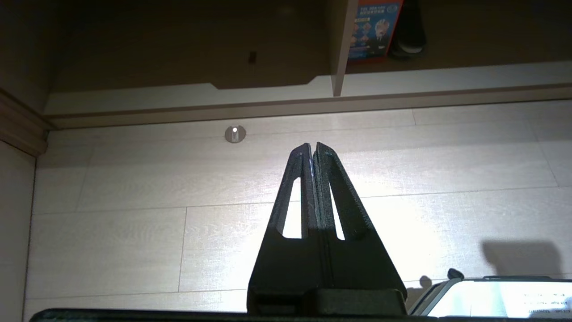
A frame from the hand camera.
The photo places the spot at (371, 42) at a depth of 0.73 metres.
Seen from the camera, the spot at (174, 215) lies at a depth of 0.73 metres.
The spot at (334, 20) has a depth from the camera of 0.68 metres.
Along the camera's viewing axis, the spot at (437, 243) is 0.67 metres out.
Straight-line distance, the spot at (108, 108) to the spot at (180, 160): 0.24 metres.
